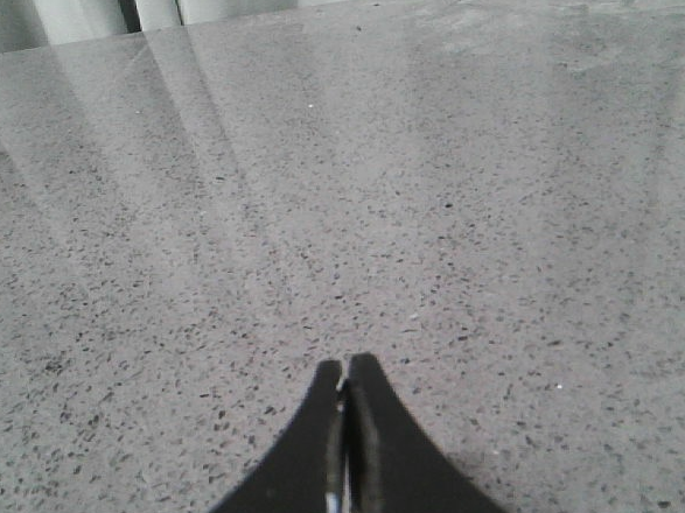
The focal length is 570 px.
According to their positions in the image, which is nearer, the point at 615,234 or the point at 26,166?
the point at 615,234

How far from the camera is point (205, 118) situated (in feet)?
1.259

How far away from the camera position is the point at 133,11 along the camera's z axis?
60.9 cm

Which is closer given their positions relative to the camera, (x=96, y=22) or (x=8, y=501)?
(x=8, y=501)

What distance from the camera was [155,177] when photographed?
0.320 metres

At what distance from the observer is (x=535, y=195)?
251mm

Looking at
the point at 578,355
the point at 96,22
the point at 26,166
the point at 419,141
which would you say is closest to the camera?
the point at 578,355

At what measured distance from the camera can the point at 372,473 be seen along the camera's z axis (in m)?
0.075

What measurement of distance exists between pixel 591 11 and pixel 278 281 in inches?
14.52

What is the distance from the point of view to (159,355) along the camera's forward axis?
8.06 inches

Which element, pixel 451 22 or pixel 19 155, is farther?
pixel 451 22

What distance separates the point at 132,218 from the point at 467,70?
0.236 metres

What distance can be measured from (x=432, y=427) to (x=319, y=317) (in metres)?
0.061

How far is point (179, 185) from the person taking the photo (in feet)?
1.012

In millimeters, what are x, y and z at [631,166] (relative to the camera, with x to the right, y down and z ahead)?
(130, -41, 258)

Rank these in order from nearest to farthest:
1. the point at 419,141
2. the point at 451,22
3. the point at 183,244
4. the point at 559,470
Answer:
1. the point at 559,470
2. the point at 183,244
3. the point at 419,141
4. the point at 451,22

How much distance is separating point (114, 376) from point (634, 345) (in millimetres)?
169

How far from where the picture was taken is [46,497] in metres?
0.165

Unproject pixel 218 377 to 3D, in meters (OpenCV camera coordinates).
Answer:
(-0.041, 0.040, 0.192)

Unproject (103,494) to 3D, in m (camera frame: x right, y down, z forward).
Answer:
(-0.066, 0.066, 0.163)

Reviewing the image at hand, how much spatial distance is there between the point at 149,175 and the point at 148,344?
0.471 ft

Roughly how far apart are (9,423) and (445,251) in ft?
0.536

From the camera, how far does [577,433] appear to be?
0.156 metres
